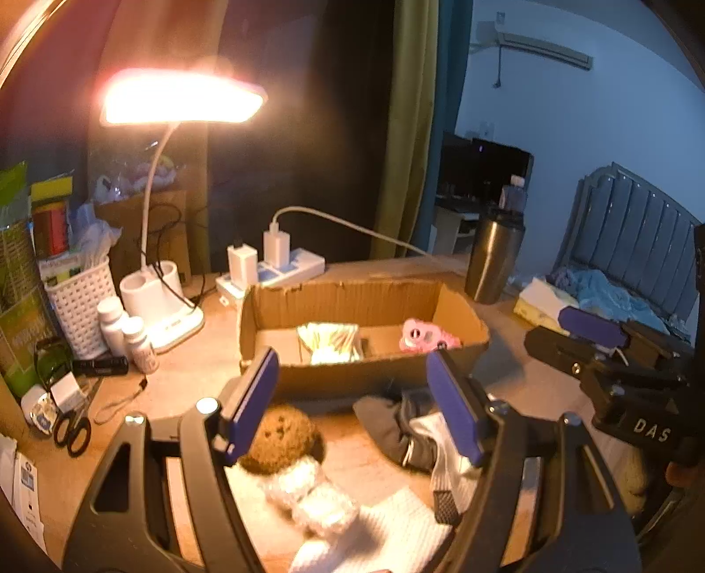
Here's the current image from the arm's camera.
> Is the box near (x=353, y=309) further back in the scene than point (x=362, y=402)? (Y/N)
Y
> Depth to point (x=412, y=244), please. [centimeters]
It's 113.2 centimeters away.
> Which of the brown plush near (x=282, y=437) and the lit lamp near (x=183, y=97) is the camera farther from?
The brown plush lies farther out.
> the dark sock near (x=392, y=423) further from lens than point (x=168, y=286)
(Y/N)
N
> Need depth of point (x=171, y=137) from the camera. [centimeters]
I'd estimate 33.8 centimeters.
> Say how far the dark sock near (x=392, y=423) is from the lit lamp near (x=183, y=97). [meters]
That's roughly 0.315 meters.
